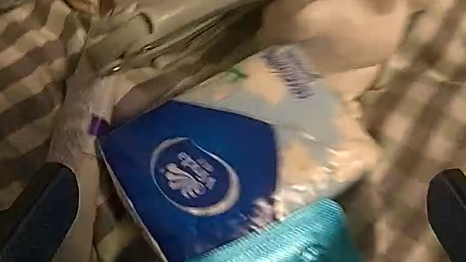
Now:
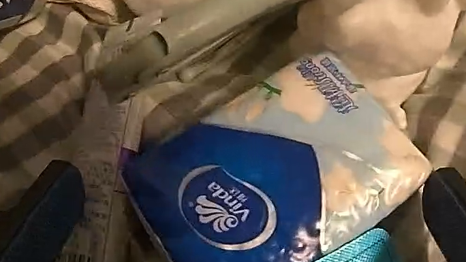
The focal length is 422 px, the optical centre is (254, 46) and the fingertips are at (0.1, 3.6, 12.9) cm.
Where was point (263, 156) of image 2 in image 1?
[229, 132]
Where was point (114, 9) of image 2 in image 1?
out of view
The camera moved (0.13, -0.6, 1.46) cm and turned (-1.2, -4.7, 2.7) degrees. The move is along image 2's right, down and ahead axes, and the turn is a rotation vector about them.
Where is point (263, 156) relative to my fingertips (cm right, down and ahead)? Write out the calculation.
In image 1: (229, 132)
Lens distortion: small
With the camera's turn undone = (229, 132) rotated by (1.2, 4.7, -2.7) degrees = (268, 123)
Disparity in y = 123 − 156 = -33 px
Pixels from centre = 123 − 46 = 77 px
Depth = (focal length × move down − pixels from centre × move ahead) ÷ disparity = (422 × (-0.6) − 77 × 1.46) ÷ (-33) = (-253.2 − 112.42) ÷ (-33) = -365.62 ÷ (-33) = 11.1 cm
Right of the camera = (x − centre x) × depth ÷ focal length = (263 − 254) × 11.1 ÷ 422 = 0.2 cm
Down from the camera = (y − centre y) × depth ÷ focal length = (156 − 46) × 11.1 ÷ 422 = 2.9 cm
Offset = (right, down, depth) − fingertips = (0.2, 2.9, 11.1) − (0.1, 3.6, 12.9) = (0.1, -0.7, -1.8) cm
Would the fingertips close on that exact spot? maybe
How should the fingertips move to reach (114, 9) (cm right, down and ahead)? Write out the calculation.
In image 1: out of view, so can't triangulate
Estimated depth ≈ 14.8 cm
Right of the camera ≈ -5.1 cm
Down from the camera ≈ -1.4 cm
Offset = (right, down, depth) − fingertips = (-5.1, -1.4, 14.8) − (0.1, 3.6, 12.9) = (-5.2, -5.0, 1.9) cm
Would the fingertips close on that exact spot? no
